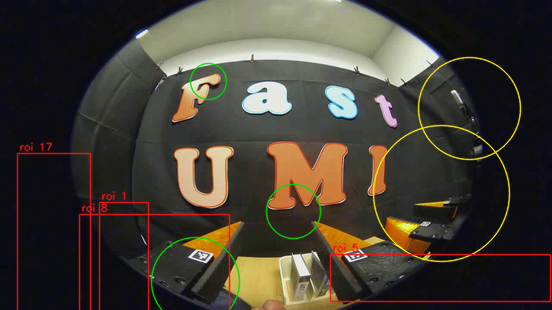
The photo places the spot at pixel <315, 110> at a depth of 595 millimeters.
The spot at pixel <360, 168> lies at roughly 557 millimeters from the camera.
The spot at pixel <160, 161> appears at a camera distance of 539 millimeters.
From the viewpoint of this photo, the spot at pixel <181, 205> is 553 millimeters away.
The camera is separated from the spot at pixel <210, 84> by 588 millimeters.
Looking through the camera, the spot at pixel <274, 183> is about 569 millimeters away.
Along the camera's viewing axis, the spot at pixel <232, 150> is 568 millimeters out.
